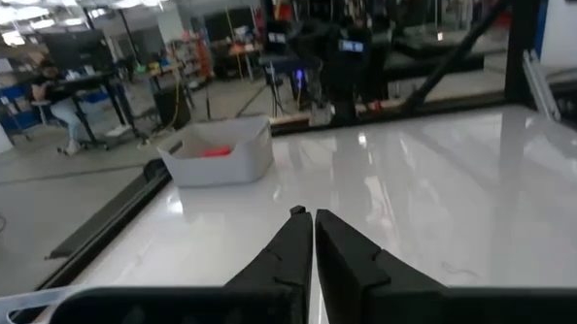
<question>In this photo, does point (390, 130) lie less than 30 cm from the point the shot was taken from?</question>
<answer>No</answer>
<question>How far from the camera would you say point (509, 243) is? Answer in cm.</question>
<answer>31.1 cm</answer>
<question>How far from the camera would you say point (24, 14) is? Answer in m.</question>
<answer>4.451 m</answer>
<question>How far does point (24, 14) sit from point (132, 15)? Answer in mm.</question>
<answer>1440 mm</answer>
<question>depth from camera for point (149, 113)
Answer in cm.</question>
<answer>495.8 cm</answer>
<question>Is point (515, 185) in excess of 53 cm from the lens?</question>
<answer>No</answer>
